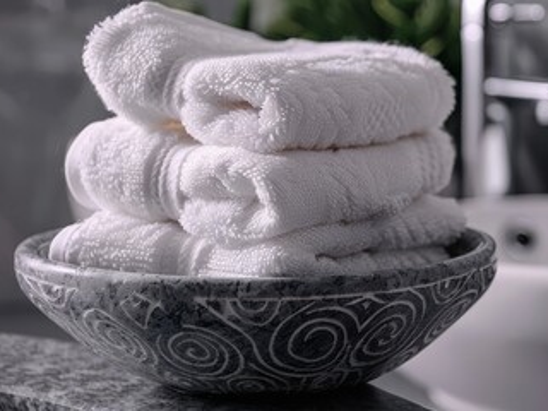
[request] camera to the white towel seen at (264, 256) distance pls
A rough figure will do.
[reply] Relative to the camera, the white towel seen at (264, 256) sits at a depth of 107 cm.
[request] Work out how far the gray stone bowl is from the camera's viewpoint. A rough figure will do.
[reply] The distance from the camera to the gray stone bowl is 105 cm.
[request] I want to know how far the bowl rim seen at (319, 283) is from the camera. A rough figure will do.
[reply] The photo places the bowl rim seen at (319, 283) at a depth of 106 cm.
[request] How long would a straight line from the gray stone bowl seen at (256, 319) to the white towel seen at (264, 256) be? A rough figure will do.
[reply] The distance separating the gray stone bowl seen at (256, 319) and the white towel seen at (264, 256) is roughly 3 cm.
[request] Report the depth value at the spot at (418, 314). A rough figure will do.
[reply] The estimated depth of the spot at (418, 314) from the camera is 110 cm.
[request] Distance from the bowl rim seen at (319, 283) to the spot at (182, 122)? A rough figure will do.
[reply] A straight line from the spot at (182, 122) to the bowl rim seen at (319, 283) would be 13 cm long.
